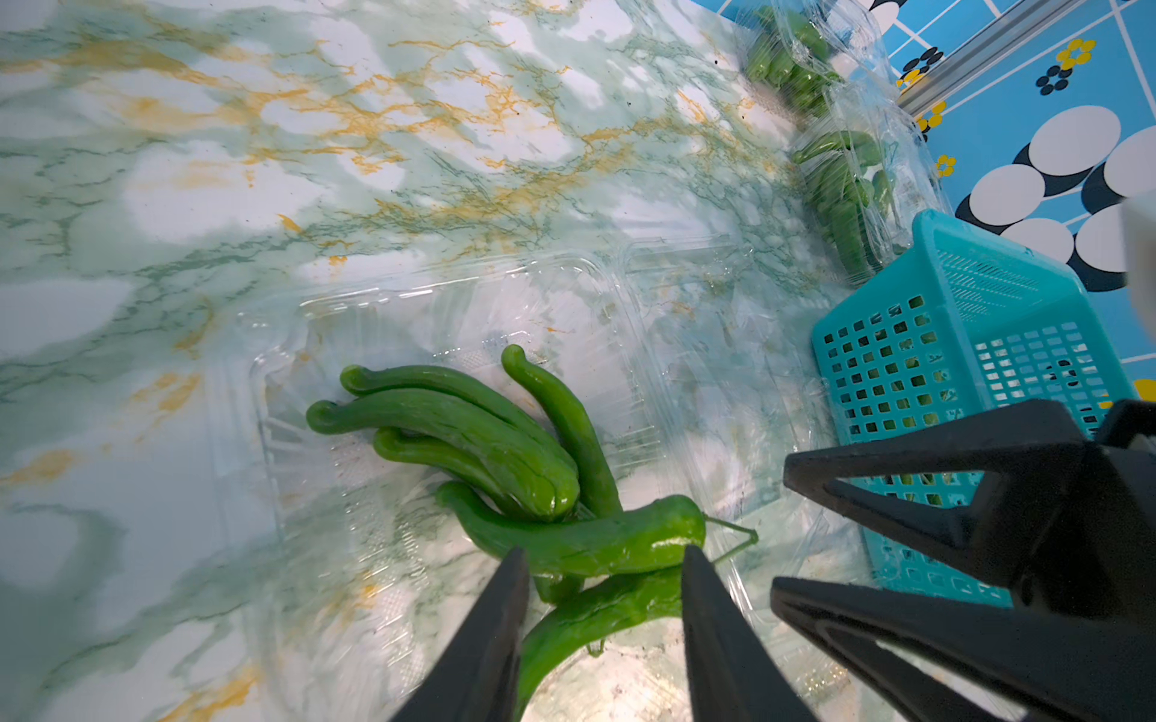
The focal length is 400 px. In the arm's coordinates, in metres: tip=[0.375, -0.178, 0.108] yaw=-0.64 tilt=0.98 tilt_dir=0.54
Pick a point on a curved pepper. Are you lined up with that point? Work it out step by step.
Curved pepper: at (531, 475)
Spot straight below the gripper: (485, 549)
Error right in the picture: about 0.004 m
Error up in the picture: about 0.024 m
Picture right, in the arm's axes = (cos(yaw), sin(yaw)) = (cos(-0.64), sin(-0.64)) = (0.802, -0.597)
Picture up, in the arm's axes = (-sin(yaw), cos(yaw)) = (0.597, 0.802)
Move = error right * picture right + error up * picture up = 0.004 * (0.802, -0.597) + 0.024 * (0.597, 0.802) = (0.018, 0.017) m
Goal = tip + move = (0.375, -0.178) + (0.018, 0.017) = (0.393, -0.161) m
Distance to move = sqrt(0.018^2 + 0.017^2) = 0.025 m
Lined up (within 0.02 m)? 0.025 >= 0.02, so no
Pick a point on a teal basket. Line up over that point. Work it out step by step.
Teal basket: at (989, 294)
Spot straight below the gripper: (485, 549)
Error right in the picture: about 0.398 m
Error up in the picture: about 0.179 m
Picture right, in the arm's axes = (cos(yaw), sin(yaw)) = (cos(-0.64), sin(-0.64)) = (0.802, -0.597)
Picture up, in the arm's axes = (-sin(yaw), cos(yaw)) = (0.597, 0.802)
Move = error right * picture right + error up * picture up = 0.398 * (0.802, -0.597) + 0.179 * (0.597, 0.802) = (0.426, -0.094) m
Goal = tip + move = (0.375, -0.178) + (0.426, -0.094) = (0.801, -0.272) m
Distance to move = sqrt(0.426^2 + (-0.094)^2) = 0.436 m
Lined up to begin with (within 0.02 m)? 0.436 >= 0.02, so no
